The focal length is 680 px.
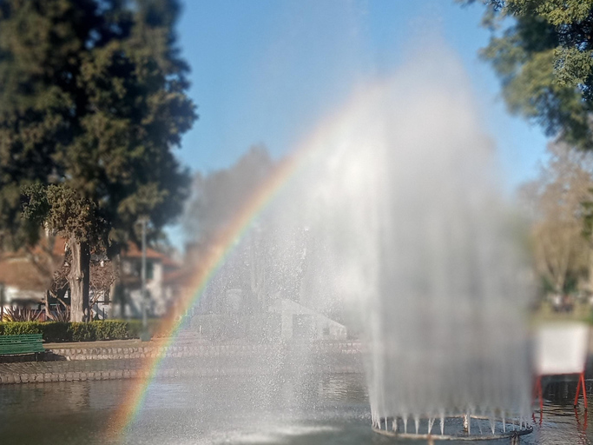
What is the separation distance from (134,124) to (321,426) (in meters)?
18.4

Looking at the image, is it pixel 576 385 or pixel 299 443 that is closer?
pixel 299 443

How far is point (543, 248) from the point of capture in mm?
50217

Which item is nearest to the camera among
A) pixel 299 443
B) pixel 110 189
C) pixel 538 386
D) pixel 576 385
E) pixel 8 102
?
pixel 299 443

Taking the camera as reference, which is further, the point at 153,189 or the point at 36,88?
the point at 153,189

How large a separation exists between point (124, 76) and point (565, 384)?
61.2 feet

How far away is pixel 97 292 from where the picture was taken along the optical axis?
2322 cm

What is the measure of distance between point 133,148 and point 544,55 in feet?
50.0

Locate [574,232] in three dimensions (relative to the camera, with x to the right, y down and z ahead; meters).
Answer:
(18.55, 0.67, 46.01)

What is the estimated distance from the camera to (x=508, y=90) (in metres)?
27.1

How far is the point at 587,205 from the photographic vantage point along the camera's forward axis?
3276 centimetres

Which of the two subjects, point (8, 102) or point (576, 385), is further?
point (8, 102)

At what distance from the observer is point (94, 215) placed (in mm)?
21557

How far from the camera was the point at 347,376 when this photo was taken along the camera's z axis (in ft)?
57.0

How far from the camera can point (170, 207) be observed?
2690 cm

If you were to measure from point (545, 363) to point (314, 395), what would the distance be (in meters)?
5.77

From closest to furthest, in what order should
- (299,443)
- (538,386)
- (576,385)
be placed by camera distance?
1. (299,443)
2. (538,386)
3. (576,385)

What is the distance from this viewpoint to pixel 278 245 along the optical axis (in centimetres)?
1867

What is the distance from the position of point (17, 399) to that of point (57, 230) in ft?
26.1

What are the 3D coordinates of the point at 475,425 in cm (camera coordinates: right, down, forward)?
(285, 323, 1095)

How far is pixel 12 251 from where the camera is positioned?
86.2ft

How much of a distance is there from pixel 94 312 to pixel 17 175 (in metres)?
5.45

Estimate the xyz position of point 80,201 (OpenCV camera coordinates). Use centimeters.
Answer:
(-669, -66, 2102)
